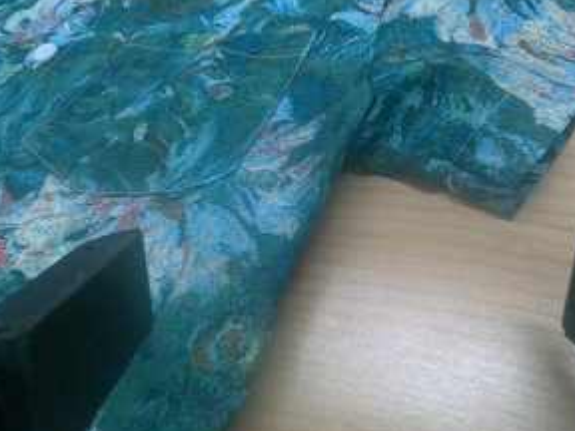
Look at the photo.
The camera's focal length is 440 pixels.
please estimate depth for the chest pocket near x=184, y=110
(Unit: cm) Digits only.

18.0

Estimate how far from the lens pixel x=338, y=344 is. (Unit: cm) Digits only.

11.3

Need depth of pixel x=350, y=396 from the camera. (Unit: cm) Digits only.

10.4

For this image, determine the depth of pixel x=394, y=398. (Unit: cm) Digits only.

10.1

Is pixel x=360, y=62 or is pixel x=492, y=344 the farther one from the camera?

pixel x=360, y=62

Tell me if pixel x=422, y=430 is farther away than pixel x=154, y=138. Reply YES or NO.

NO.

